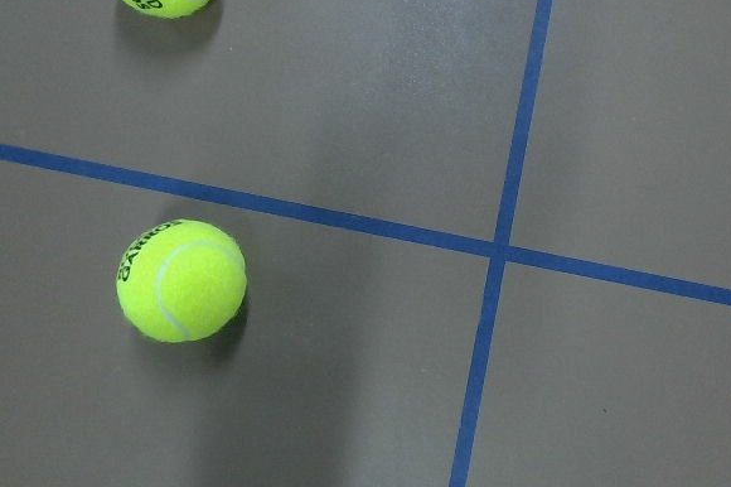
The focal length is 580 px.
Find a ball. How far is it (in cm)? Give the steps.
Pixel: (183, 273)
Edges: (181, 220), (181, 341)
Apparent size = 341 - 220 = 121 px
Actual size: about 6.6 cm
Distance = focal length * actual size / apparent size = 580 * 6.6 / 121 = 31.6 cm
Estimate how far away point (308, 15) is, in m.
0.39
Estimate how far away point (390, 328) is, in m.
0.36
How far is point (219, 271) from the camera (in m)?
0.31
